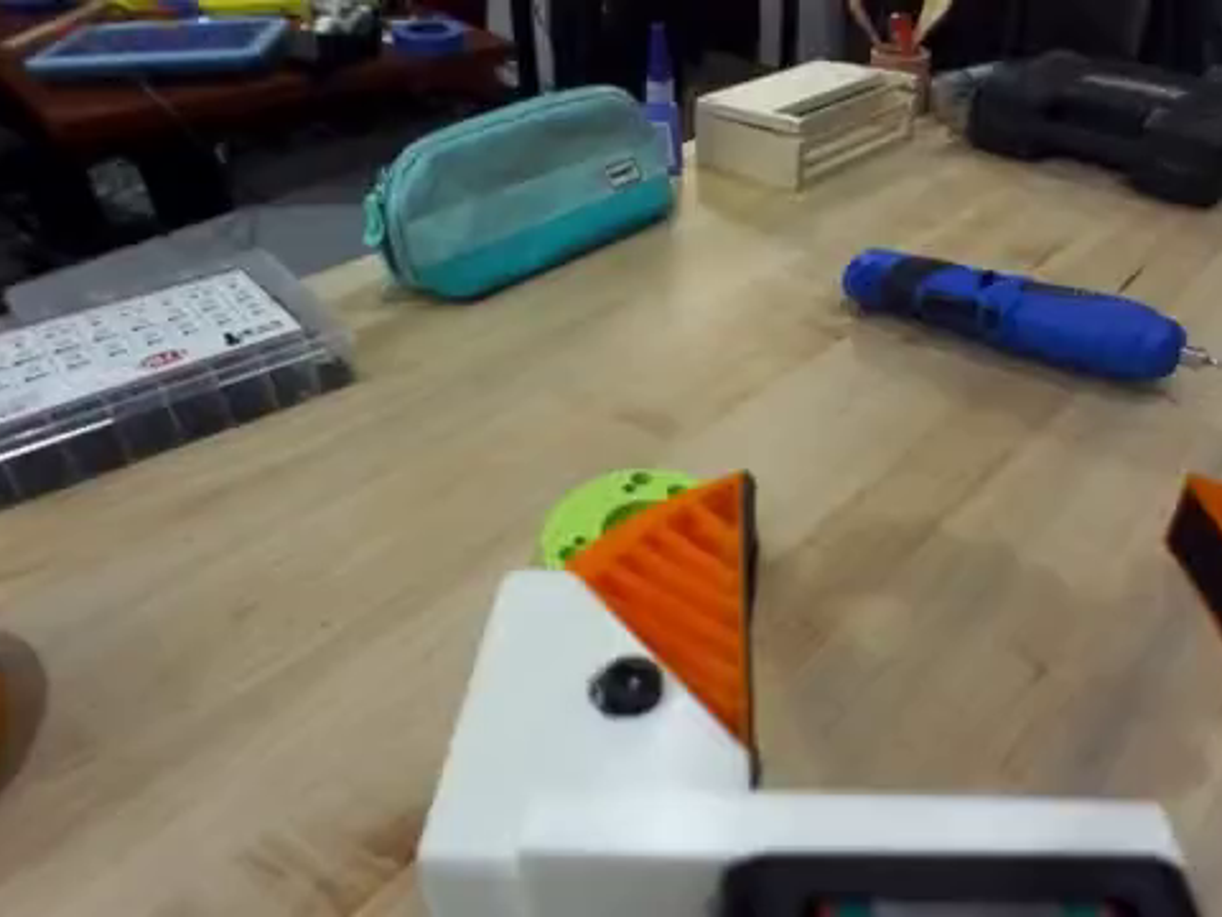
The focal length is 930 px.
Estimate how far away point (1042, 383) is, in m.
0.546
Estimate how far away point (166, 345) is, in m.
0.486
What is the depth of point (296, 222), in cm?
151.5
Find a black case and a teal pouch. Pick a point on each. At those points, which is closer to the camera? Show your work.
Black case: pixel (1131, 115), depth ≈ 77.7 cm
Teal pouch: pixel (507, 177), depth ≈ 61.5 cm
Comparison: 61.5 < 77.7
Closer to the camera: teal pouch
